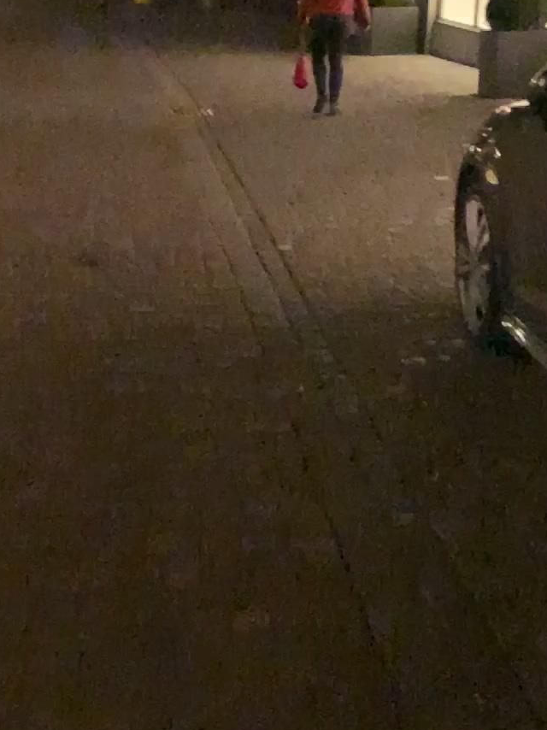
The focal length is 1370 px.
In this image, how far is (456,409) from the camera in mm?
4263

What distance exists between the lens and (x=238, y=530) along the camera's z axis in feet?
11.0

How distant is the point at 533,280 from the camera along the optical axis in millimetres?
4123

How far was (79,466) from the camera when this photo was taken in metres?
3.72

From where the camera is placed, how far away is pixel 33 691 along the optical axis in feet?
8.43

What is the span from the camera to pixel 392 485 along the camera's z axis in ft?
12.0

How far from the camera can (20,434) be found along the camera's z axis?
394 centimetres

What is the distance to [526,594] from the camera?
3.02m

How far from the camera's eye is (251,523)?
3.39 m

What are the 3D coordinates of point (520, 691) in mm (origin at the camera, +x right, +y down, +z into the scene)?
(478, 630, 2633)
